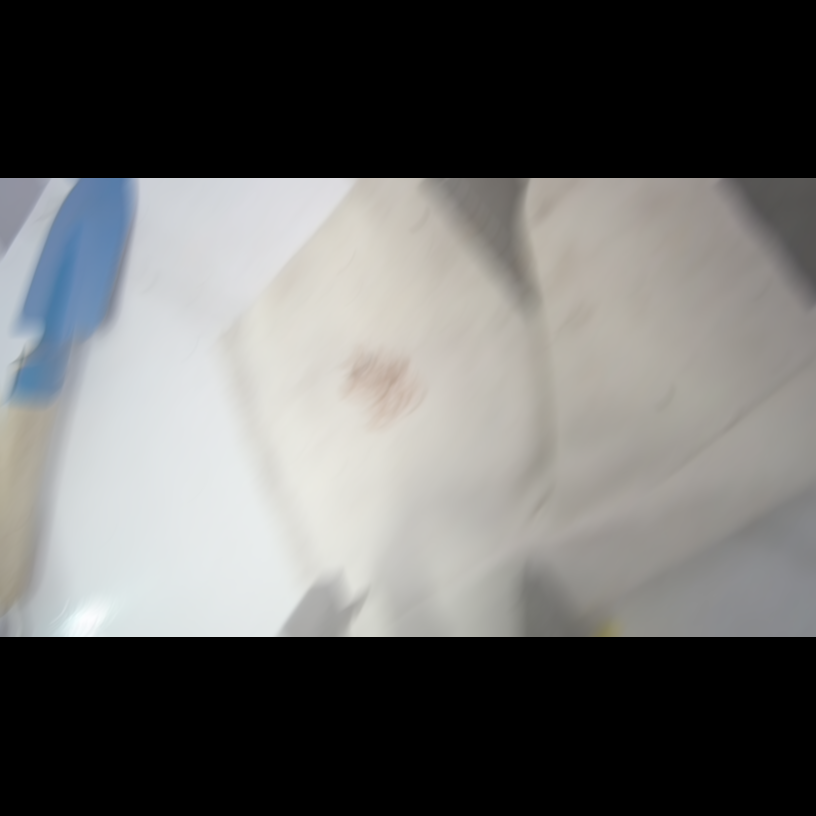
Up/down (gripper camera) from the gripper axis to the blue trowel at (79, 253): Up
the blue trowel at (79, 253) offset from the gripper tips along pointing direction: 15 cm
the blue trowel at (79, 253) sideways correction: Left 17 cm
